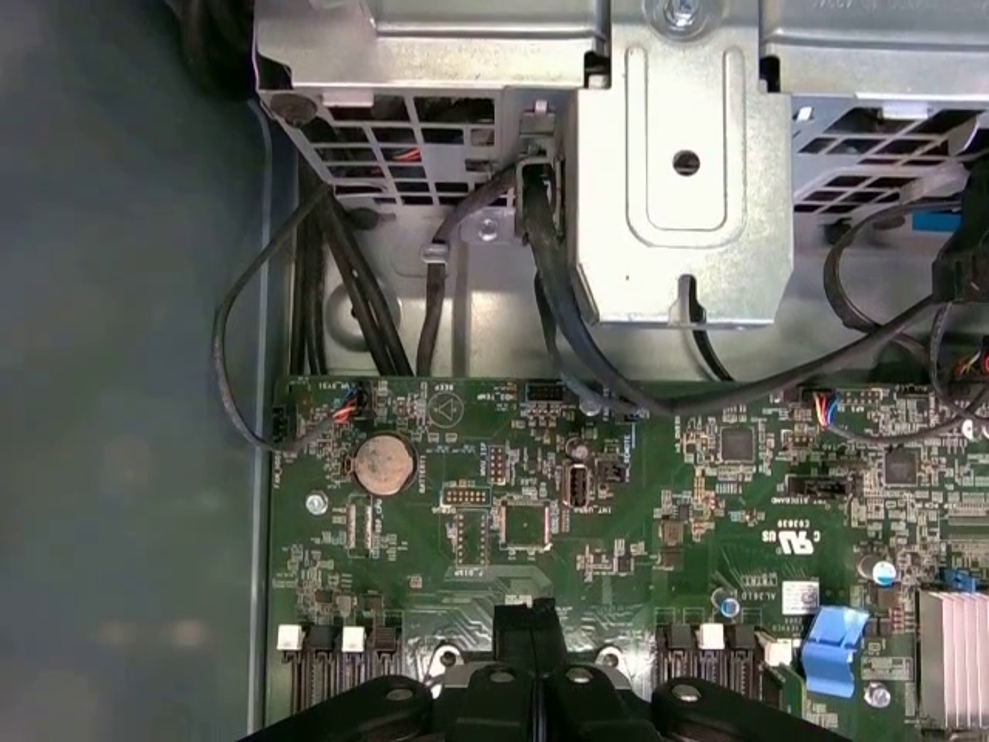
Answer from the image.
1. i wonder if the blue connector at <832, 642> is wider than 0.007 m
Yep
